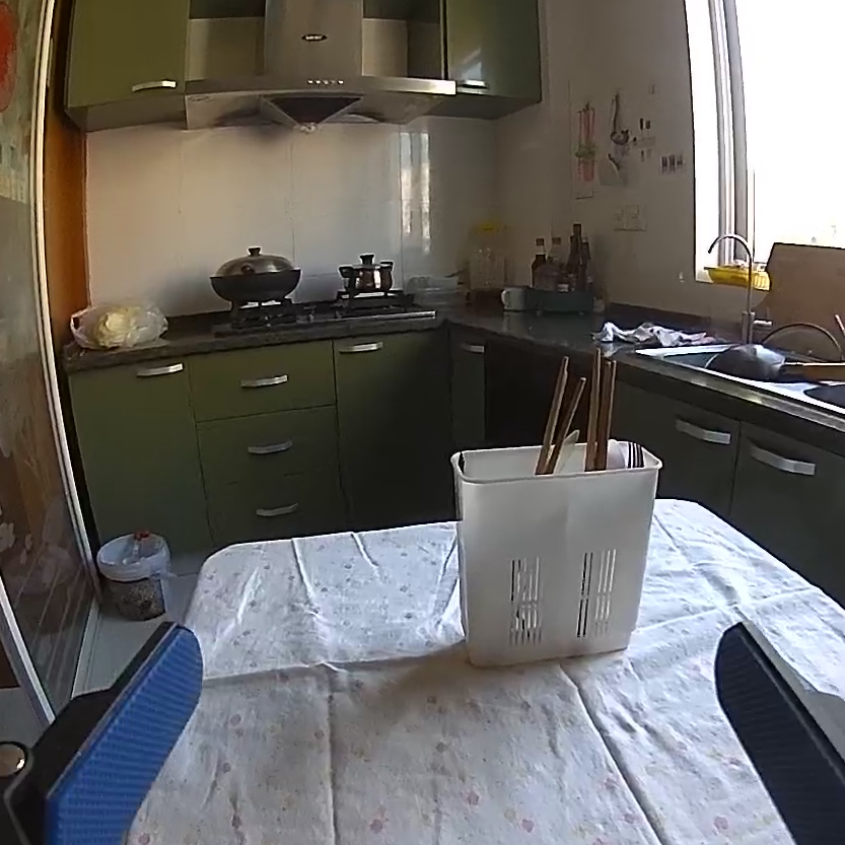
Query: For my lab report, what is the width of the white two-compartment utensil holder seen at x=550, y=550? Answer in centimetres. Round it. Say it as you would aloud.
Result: Fourteen centimetres.
